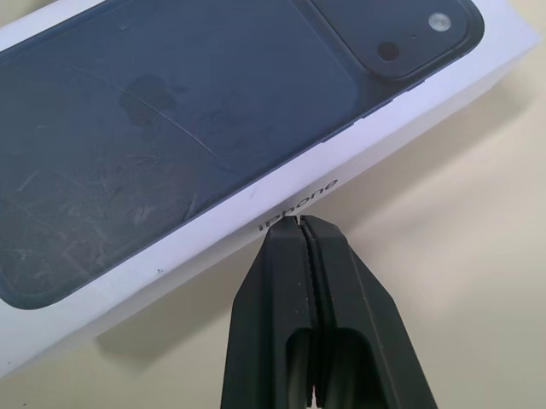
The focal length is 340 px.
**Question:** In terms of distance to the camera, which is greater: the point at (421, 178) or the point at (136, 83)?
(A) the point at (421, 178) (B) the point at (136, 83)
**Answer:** A

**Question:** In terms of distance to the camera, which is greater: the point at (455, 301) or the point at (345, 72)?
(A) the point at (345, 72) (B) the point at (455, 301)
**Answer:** B

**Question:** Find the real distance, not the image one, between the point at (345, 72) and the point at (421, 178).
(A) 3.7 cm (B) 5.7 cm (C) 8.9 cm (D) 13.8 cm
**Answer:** B

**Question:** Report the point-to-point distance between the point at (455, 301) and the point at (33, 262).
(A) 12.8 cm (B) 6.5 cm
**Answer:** A

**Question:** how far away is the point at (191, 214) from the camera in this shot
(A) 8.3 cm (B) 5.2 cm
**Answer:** A

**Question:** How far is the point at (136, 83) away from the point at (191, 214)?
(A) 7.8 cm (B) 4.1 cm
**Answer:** B

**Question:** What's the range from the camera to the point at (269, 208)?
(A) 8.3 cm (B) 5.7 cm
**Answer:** A

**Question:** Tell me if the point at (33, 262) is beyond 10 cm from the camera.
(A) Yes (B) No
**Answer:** B

